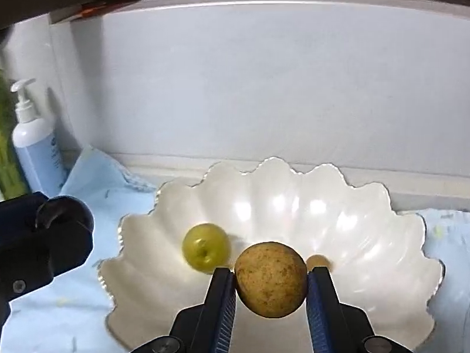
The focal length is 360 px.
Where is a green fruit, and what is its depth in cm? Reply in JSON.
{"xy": [205, 244], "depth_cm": 32.7}
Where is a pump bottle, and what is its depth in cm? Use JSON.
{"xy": [33, 143], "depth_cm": 39.0}
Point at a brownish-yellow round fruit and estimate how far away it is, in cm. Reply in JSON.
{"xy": [271, 279], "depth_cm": 11.2}
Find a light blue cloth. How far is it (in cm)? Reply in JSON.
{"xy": [61, 303], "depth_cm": 31.0}
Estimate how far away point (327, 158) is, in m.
0.41
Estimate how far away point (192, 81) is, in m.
0.39
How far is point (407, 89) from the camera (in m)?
0.35
